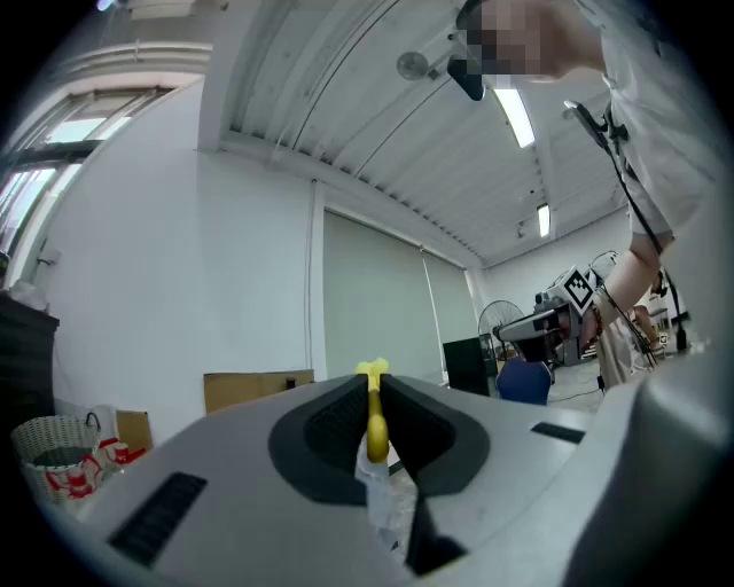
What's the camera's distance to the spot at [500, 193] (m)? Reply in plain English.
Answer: Somewhere near 2.12 meters.
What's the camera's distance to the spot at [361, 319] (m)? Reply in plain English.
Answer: Somewhere near 1.65 meters.
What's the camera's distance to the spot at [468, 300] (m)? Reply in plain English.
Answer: Somewhere near 3.60 meters.
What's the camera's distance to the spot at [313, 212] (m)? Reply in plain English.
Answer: Somewhere near 1.42 meters.
